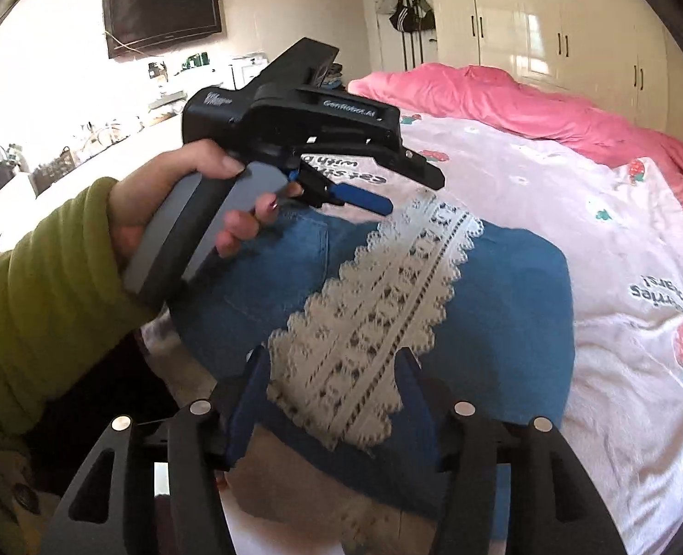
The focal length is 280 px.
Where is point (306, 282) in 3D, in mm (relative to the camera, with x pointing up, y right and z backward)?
(-3, -24, -194)

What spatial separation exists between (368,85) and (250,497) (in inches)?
43.47

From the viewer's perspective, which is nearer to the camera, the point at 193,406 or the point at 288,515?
the point at 193,406

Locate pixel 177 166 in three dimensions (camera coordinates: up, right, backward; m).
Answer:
(0.068, -0.098, -0.141)

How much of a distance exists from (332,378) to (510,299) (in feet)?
0.41

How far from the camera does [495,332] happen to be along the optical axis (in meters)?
0.15

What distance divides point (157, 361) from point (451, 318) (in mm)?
234

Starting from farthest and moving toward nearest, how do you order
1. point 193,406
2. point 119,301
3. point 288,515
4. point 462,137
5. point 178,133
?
1. point 178,133
2. point 462,137
3. point 119,301
4. point 288,515
5. point 193,406

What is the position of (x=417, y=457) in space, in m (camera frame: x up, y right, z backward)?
(-0.085, 0.037, -0.110)

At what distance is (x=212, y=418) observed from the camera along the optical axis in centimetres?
6.8

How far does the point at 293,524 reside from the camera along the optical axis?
10.8cm

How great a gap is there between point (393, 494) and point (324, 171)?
399mm

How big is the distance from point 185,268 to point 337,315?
98 millimetres

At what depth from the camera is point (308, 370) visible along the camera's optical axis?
0.15 meters

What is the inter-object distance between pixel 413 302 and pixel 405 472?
9.9cm

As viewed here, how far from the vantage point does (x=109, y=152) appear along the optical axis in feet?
3.00

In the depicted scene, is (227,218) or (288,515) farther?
(227,218)

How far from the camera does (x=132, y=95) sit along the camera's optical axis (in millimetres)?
950

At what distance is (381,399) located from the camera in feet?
0.44

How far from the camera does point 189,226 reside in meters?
0.15

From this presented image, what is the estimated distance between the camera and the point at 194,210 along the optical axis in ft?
0.49

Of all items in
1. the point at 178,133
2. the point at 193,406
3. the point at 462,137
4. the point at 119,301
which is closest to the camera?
the point at 193,406

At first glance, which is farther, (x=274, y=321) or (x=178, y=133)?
(x=178, y=133)
